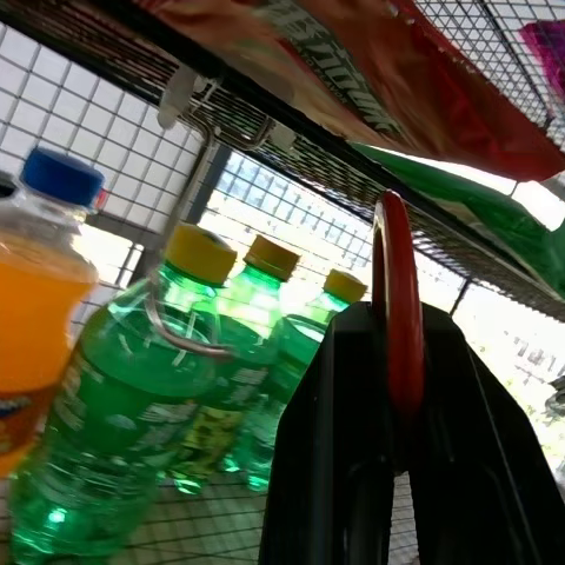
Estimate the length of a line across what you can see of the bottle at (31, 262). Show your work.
Real size: about 13.1 cm
Opposite edges: (21, 458), (37, 148)
Size in the image = sqrt((37 - 21)^2 + (458 - 148)^2) = 310 px
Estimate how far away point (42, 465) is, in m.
0.20
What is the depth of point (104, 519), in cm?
20.0
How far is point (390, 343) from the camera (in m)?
0.07
